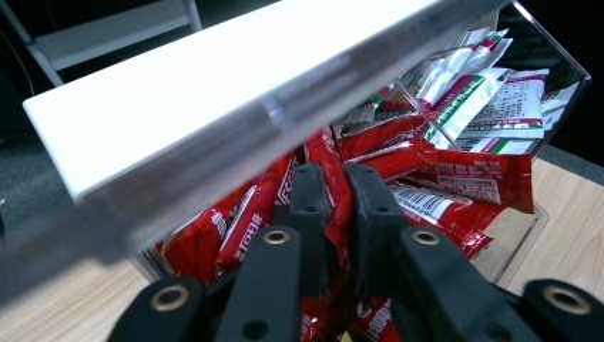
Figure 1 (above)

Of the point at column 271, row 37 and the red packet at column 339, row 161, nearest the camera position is the red packet at column 339, row 161.
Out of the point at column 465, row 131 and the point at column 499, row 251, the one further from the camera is the point at column 499, row 251.
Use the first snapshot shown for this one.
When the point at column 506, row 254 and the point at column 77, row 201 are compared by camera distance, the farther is the point at column 506, row 254.
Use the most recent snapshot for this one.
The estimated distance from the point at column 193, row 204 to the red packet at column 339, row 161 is 52mm.
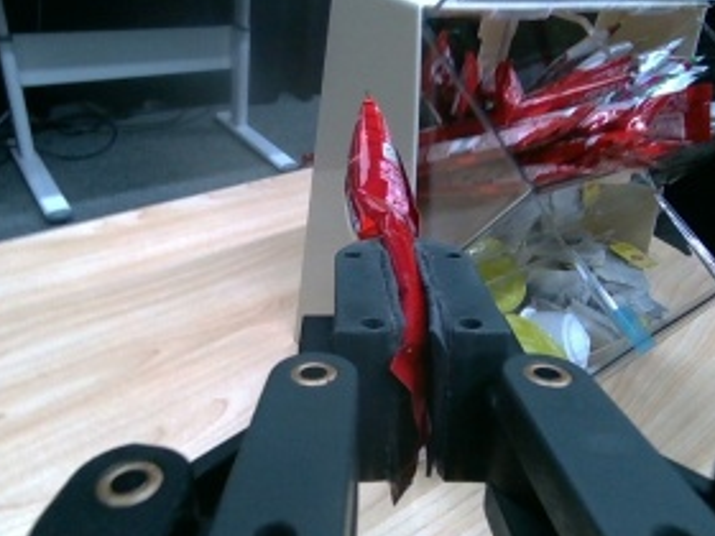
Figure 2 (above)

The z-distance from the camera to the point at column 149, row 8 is 1815mm.
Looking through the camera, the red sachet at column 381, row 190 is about 118mm away.
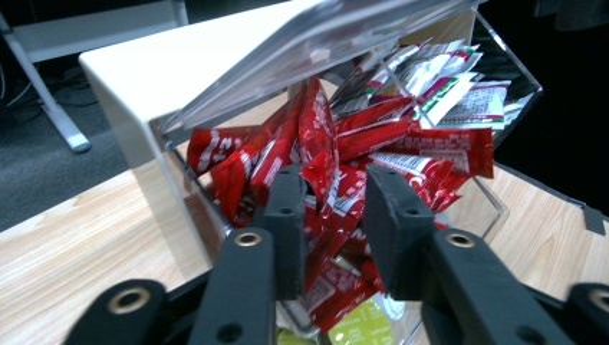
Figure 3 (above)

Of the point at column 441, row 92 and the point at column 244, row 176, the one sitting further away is the point at column 441, row 92.
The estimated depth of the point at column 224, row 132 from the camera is 137mm.
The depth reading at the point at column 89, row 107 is 1544mm.
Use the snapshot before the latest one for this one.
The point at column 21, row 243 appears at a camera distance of 445mm.
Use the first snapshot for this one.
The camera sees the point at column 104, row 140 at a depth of 94mm.
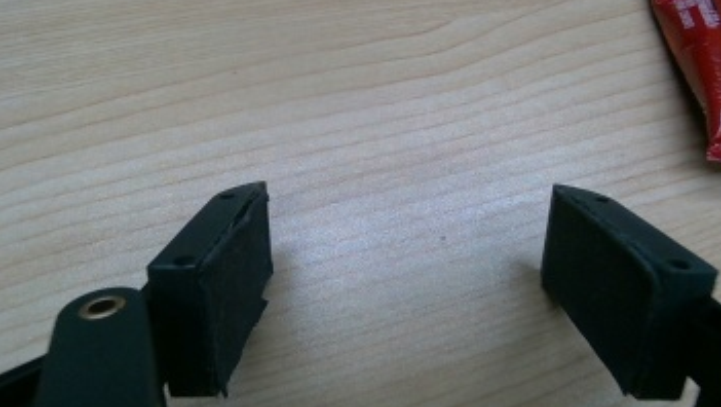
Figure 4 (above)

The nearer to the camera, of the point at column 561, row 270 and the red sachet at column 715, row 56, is the point at column 561, row 270.
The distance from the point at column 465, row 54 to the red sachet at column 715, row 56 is 73mm.
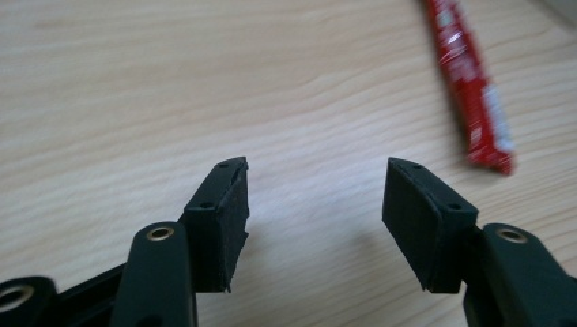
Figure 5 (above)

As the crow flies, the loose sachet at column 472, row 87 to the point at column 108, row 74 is 190mm.
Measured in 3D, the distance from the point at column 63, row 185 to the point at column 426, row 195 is 138mm.
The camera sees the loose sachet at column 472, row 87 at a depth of 145mm.
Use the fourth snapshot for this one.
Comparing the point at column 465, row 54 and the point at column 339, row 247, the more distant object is the point at column 465, row 54.
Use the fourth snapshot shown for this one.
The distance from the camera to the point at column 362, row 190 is 116mm.
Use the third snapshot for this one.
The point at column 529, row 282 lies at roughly 342mm from the camera.
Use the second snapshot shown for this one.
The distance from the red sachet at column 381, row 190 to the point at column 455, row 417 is 56mm.
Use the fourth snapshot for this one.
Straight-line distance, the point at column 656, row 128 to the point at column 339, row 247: 98mm.
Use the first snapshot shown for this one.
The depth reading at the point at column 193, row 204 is 105mm.
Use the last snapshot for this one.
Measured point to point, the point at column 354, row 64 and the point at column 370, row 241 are 102mm apart.
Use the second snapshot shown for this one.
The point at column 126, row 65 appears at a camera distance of 1731mm.
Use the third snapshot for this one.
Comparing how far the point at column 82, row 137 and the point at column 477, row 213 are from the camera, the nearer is the point at column 477, row 213.
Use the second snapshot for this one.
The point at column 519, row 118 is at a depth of 234mm.
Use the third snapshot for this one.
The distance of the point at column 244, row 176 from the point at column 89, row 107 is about 1797mm.
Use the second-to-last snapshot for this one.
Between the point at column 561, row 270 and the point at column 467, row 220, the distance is 30mm.
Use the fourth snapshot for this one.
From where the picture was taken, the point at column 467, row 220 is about 112mm away.
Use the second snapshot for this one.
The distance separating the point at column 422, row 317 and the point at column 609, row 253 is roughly 388mm.
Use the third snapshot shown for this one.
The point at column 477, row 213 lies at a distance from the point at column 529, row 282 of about 116mm.
